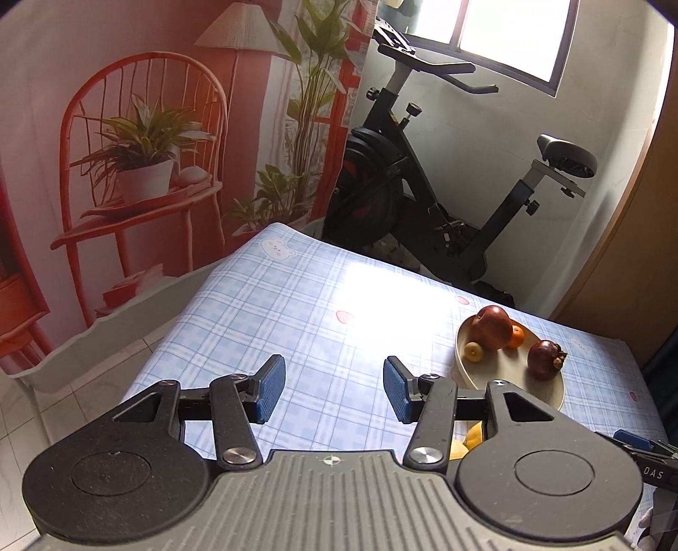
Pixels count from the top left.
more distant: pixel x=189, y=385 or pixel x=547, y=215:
pixel x=547, y=215
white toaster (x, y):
No white toaster in this image.
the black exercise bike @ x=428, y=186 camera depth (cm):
101
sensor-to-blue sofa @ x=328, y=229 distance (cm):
Blue sofa not found.
